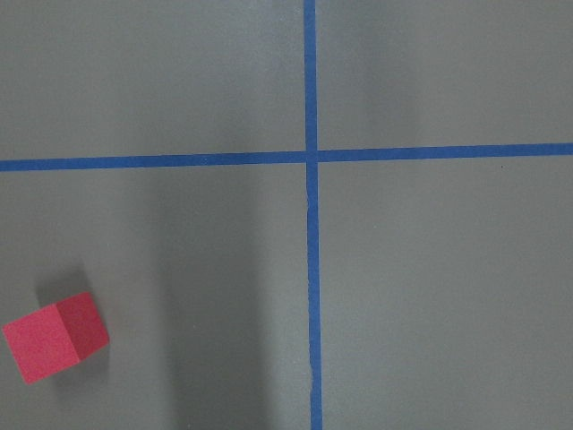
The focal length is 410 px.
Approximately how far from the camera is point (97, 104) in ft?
1.203

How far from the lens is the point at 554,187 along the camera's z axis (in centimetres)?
34.8

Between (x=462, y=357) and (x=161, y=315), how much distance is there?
266 millimetres

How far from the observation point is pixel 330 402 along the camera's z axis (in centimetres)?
36.3

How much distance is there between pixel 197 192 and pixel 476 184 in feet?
0.791

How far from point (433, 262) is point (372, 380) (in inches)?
4.58

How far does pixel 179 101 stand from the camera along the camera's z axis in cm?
36.3

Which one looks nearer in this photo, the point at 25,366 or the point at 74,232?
the point at 25,366

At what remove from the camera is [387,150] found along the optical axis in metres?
0.355

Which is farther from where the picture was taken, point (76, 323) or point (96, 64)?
point (96, 64)

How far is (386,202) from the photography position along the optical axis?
35.6 cm

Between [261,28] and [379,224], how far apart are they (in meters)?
0.198

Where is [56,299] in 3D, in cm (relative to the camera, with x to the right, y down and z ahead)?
(-20.8, 7.8, 37.4)

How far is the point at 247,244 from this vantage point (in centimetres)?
36.3

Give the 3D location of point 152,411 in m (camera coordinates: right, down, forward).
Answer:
(-0.121, 0.179, 0.372)

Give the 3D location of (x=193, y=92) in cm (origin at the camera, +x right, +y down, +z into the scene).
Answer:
(-8.1, -10.6, 36.2)

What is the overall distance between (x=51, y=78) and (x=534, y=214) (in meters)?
0.439

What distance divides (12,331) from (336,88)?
1.084 feet

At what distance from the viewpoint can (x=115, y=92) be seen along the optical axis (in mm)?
366

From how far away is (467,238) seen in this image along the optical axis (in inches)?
13.92
